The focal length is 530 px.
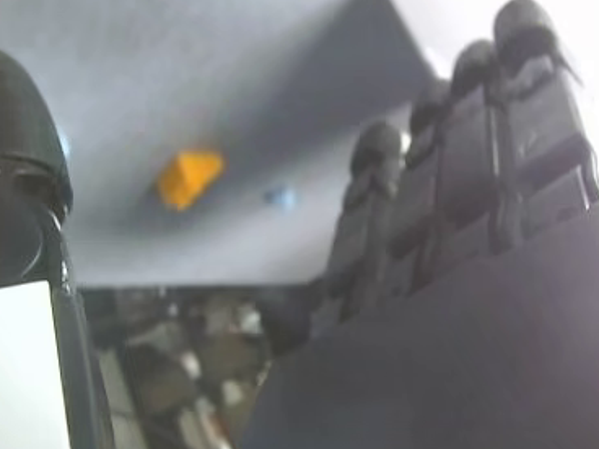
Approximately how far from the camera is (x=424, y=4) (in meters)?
0.24

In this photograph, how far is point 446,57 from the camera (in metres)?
0.23

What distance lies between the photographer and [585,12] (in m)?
0.21

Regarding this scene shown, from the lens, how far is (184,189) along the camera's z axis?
1.176 ft
